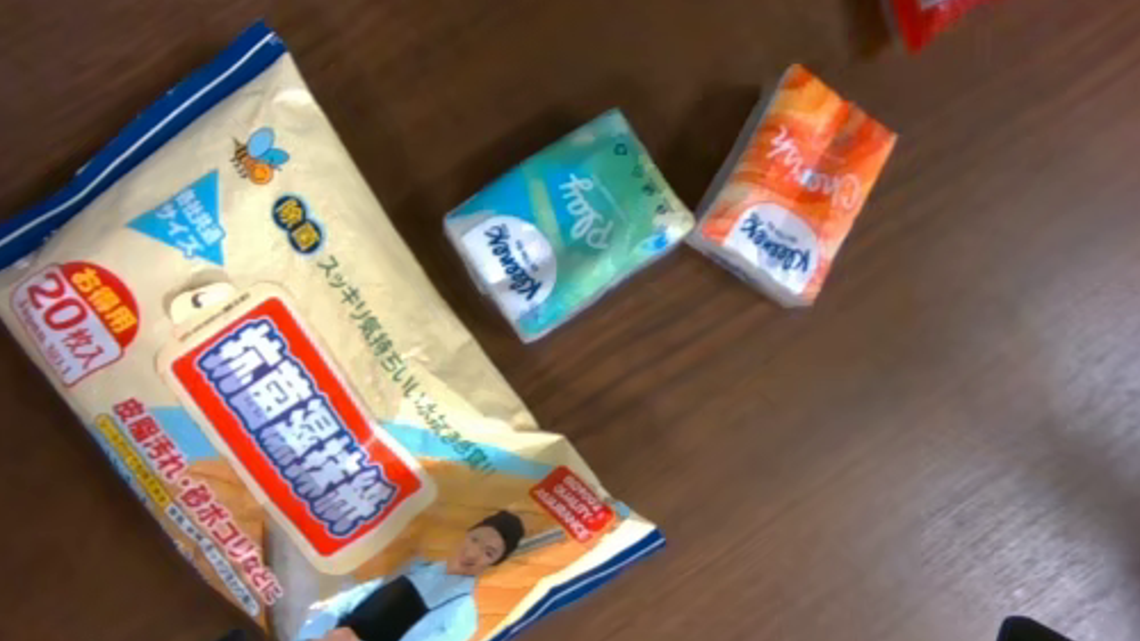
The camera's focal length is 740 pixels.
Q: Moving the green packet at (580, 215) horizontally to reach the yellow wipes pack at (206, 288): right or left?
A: Left
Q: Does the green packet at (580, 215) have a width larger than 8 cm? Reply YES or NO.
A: NO
